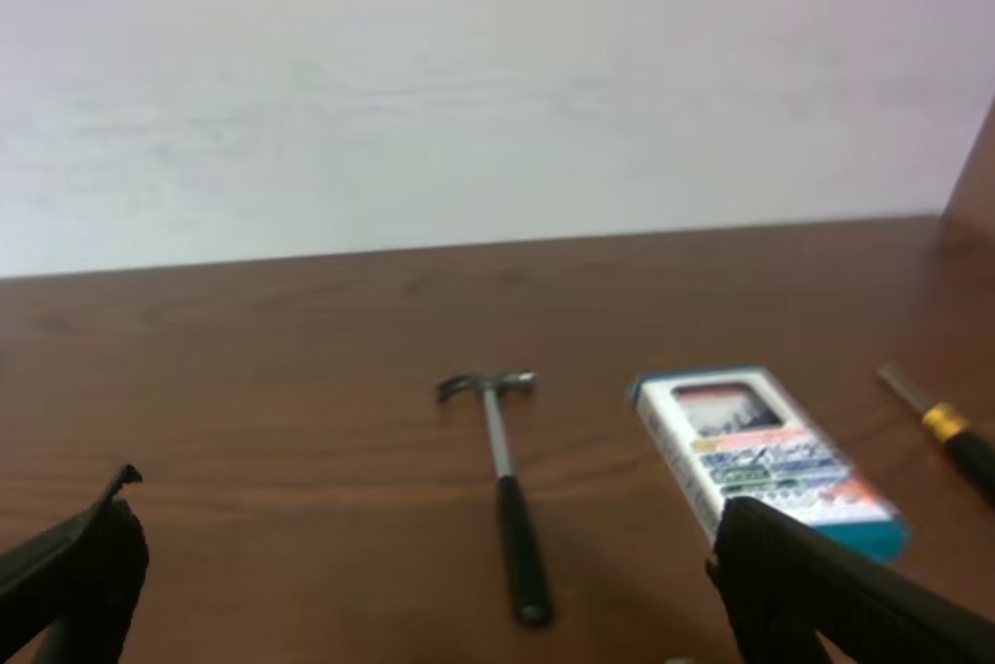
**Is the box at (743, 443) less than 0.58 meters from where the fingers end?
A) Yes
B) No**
A

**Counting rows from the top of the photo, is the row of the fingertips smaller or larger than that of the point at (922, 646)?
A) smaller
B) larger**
A

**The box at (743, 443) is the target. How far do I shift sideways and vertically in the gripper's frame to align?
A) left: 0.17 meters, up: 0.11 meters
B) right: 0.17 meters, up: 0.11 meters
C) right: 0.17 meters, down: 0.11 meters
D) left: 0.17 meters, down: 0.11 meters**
C

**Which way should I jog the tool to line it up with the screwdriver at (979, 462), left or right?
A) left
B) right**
B

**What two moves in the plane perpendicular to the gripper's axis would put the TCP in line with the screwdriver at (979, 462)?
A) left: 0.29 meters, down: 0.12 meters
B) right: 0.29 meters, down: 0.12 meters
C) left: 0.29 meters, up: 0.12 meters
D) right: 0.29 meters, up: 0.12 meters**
B

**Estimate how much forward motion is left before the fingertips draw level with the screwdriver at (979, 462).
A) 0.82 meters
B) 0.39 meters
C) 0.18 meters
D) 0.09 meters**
C

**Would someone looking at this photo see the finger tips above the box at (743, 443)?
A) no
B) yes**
A

